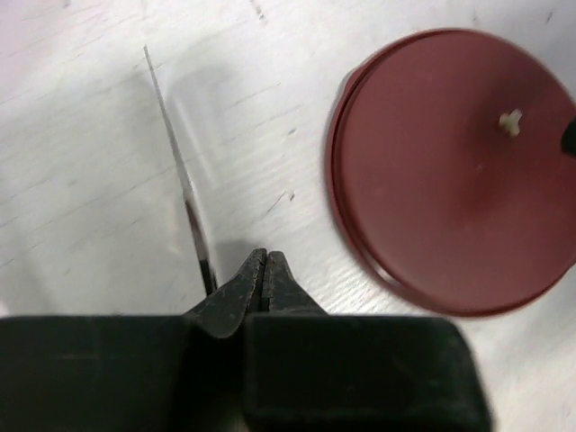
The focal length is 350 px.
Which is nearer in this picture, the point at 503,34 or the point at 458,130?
the point at 458,130

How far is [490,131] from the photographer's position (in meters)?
0.17

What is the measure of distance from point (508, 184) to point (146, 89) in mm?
172

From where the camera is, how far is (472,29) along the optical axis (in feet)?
0.59

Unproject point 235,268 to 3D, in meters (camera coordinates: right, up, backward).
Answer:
(-0.020, -0.022, -0.156)

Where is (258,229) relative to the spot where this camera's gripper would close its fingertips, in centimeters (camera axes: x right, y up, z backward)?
(-0.5, 1.2, -0.9)

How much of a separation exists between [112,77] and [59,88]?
0.072ft

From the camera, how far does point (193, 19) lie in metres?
0.16

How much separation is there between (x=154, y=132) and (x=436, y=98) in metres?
0.13

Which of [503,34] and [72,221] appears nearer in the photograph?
[72,221]

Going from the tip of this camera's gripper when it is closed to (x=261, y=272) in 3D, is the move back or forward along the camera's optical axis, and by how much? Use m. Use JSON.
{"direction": "back", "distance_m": 0.033}

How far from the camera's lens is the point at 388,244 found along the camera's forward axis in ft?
0.51

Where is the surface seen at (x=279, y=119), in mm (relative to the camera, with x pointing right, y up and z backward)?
(-1, 46, -163)

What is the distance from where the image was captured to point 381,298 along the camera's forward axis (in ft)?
0.54

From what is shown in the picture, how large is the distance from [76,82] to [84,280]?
0.278 feet

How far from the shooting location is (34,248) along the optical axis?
0.473ft

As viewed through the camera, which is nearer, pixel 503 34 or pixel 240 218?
pixel 240 218

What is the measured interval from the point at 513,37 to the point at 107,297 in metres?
0.24

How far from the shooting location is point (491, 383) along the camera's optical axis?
0.17m

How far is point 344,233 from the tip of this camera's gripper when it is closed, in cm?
3.7

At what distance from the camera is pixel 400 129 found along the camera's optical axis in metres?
0.16

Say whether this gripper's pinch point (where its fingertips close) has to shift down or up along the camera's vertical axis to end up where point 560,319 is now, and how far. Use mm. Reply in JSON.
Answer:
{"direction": "down", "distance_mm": 34}

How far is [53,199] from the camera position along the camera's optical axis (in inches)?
5.77

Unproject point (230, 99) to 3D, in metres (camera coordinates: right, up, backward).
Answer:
(-0.023, 0.054, -0.160)

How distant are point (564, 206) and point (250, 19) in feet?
0.57
